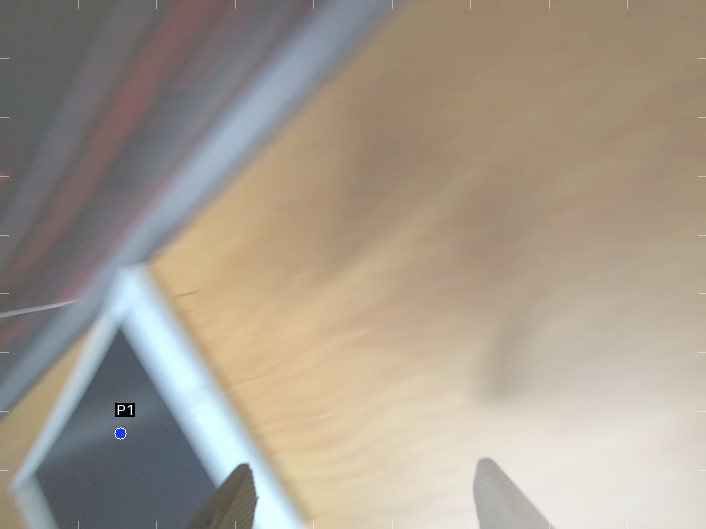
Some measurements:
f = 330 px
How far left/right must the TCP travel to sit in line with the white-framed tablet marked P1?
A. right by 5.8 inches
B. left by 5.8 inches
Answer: B
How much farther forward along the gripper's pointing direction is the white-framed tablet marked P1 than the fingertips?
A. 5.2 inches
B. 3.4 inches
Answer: B
